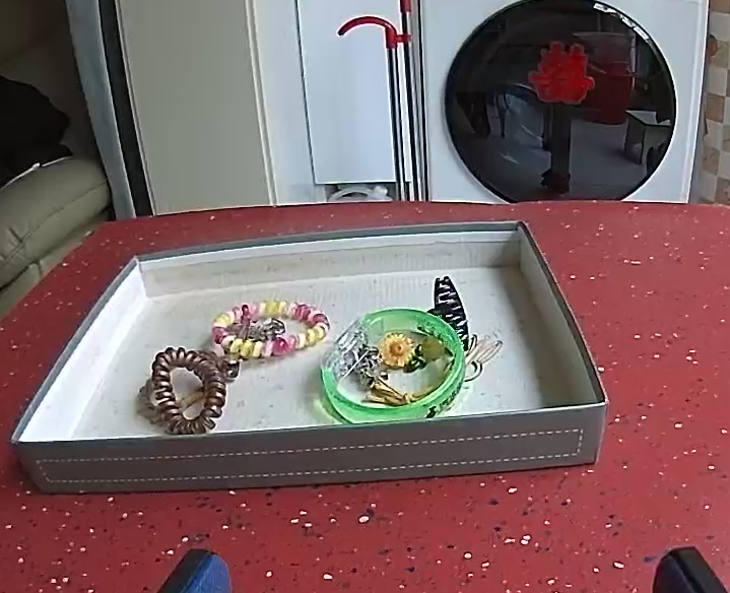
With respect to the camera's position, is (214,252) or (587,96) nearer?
(214,252)

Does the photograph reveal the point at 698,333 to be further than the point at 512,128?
No

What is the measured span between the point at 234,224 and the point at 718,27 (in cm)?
118.2

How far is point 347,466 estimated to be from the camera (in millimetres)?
274

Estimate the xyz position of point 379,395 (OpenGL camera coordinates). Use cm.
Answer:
(0.7, -5.2, -32.5)

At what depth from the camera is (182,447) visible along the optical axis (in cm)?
27.0

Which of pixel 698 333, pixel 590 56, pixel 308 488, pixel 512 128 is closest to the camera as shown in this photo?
pixel 308 488

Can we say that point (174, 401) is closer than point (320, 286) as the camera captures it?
Yes

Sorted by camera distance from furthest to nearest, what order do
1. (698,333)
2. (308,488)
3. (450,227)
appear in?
(450,227) > (698,333) > (308,488)

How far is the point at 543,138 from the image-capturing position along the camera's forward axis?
4.249 feet

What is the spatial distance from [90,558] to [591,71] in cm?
127.1

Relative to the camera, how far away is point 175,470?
0.28 metres

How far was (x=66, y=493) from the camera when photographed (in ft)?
0.96

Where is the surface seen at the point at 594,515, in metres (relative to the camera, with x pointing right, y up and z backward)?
(0.099, -0.094, -0.246)

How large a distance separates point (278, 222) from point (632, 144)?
3.227ft

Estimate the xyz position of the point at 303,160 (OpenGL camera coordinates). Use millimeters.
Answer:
(-144, 311, -1406)

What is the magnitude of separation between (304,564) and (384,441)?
64mm

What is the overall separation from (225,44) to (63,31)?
66.5 centimetres

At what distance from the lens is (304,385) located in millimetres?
345

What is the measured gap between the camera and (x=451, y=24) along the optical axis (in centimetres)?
121.0

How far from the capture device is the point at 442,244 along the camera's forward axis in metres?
0.45

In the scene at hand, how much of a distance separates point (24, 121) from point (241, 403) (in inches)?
49.66

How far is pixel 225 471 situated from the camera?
0.28m
